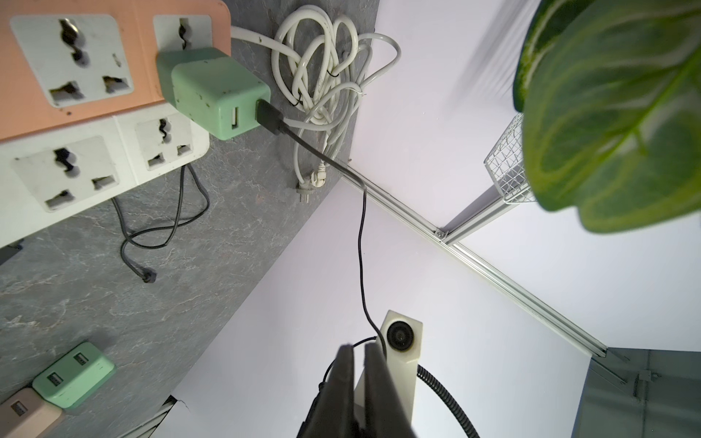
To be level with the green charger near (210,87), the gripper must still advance 8.0 centimetres.
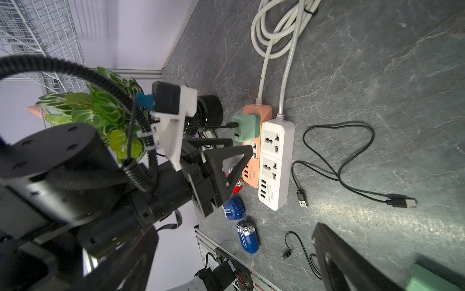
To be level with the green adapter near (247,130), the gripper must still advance 19.8 centimetres.
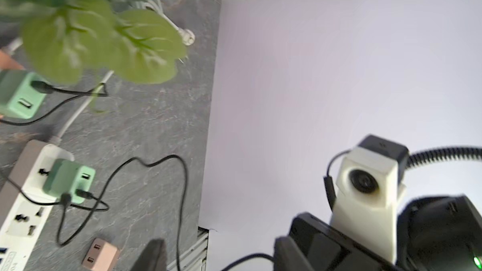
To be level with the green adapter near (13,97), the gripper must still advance 15.7 centimetres.
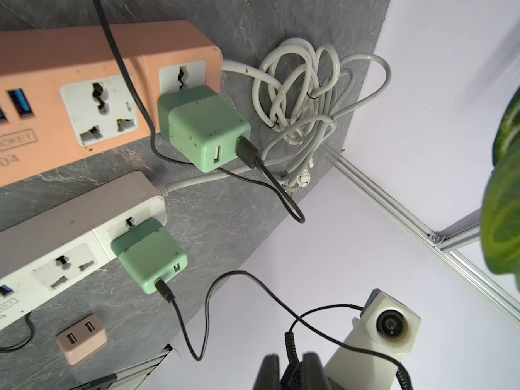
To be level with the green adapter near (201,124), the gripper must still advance 10.0 centimetres.
